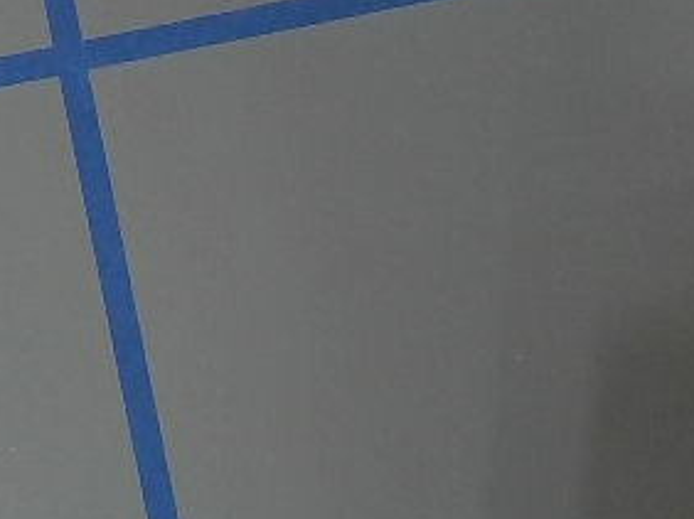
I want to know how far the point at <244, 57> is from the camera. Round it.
It's roughly 38 centimeters from the lens.

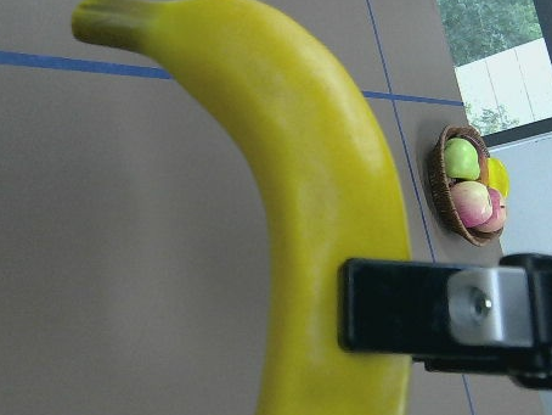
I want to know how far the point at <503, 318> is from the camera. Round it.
It's roughly 14 centimeters from the lens.

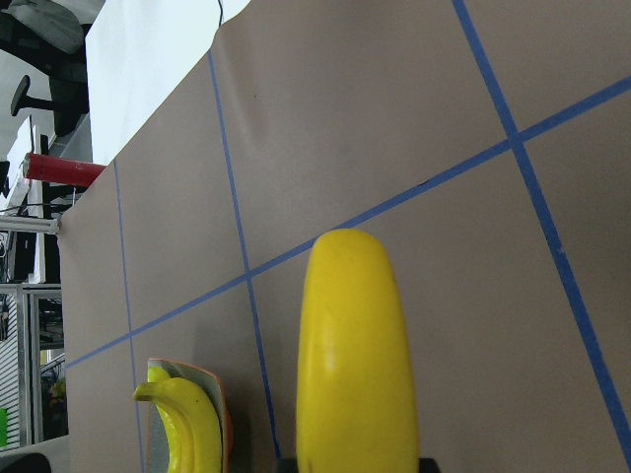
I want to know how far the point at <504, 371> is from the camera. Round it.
It's roughly 40 centimeters from the lens.

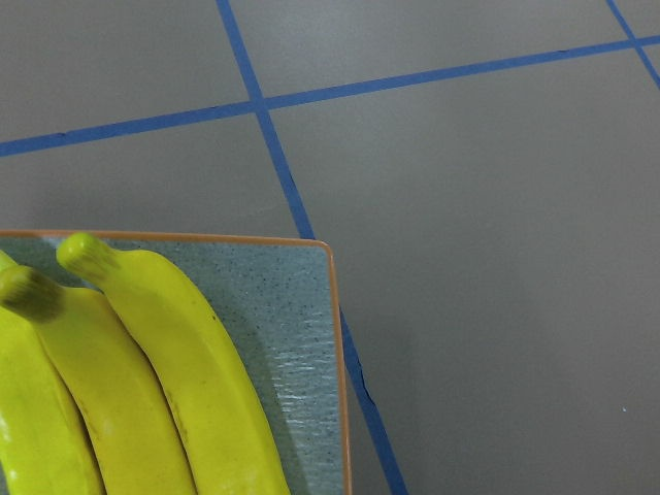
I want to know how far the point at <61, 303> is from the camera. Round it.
It's roughly 20 centimeters from the lens.

